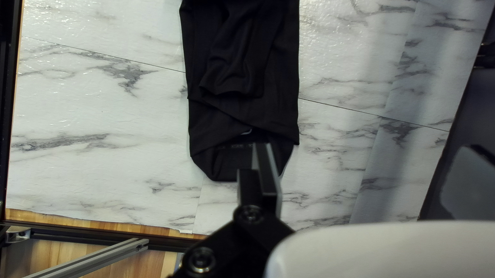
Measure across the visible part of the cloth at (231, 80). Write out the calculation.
Actual span ≈ 18.7 cm
Edge pixels: (186, 80), (298, 80)
Span in the image = 298 - 186 = 112 px
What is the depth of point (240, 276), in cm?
10.4
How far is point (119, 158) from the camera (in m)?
0.542
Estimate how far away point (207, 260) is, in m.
0.094
